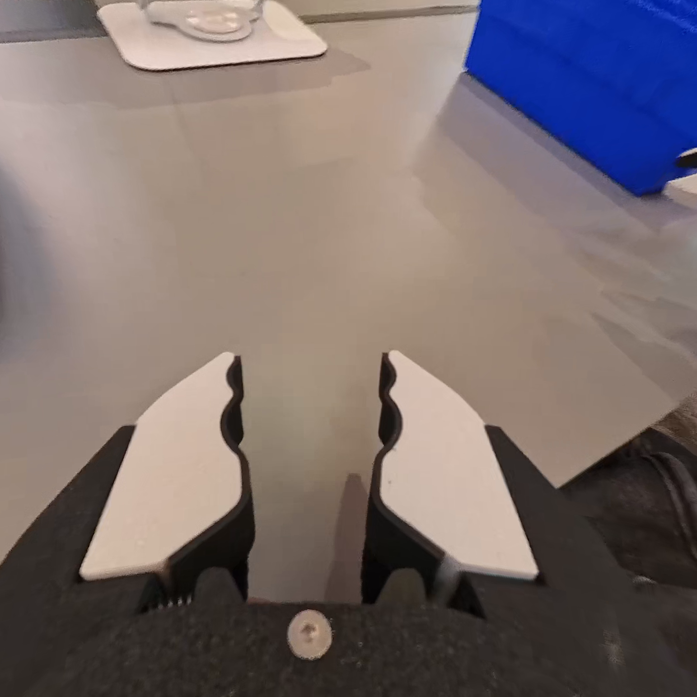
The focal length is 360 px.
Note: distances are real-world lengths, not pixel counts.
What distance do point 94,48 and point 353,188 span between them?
0.327 metres

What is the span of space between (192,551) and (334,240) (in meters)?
0.243

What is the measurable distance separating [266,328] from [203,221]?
0.345ft

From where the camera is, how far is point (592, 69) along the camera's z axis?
0.372 meters

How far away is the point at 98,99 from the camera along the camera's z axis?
12.92 inches

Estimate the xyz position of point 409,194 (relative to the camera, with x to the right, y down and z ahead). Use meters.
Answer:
(0.047, -0.126, 0.322)

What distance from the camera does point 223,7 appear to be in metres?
0.473

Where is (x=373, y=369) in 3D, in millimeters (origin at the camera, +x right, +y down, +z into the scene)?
(12, 13, 213)

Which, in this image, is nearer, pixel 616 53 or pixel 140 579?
pixel 140 579

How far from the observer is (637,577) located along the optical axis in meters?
0.212

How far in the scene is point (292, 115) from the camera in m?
0.365

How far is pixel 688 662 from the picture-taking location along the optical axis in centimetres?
17.0

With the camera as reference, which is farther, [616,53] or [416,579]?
[616,53]

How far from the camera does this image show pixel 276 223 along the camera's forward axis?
0.273 m

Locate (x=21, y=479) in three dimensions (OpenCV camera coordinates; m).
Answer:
(-0.146, 0.058, 0.144)

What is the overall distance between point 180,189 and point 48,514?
27.3cm

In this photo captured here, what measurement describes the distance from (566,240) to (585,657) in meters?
0.326

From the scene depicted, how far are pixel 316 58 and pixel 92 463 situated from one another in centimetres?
51.5

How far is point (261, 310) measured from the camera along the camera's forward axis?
224mm

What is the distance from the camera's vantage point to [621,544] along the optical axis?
0.834 ft
